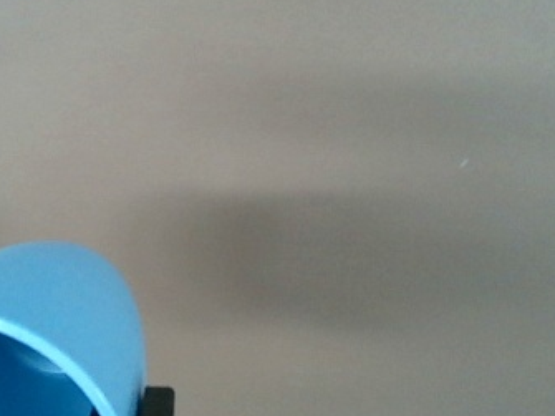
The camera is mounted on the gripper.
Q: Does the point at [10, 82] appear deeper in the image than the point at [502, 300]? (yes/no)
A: No.
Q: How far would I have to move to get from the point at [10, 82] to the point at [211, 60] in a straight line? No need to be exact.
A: 11 cm.
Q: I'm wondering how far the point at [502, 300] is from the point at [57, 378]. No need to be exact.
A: 27 cm.
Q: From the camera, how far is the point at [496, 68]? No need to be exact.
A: 36 cm.
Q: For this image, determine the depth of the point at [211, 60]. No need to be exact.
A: 34 cm.
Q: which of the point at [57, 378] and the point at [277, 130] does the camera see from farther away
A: The point at [277, 130].
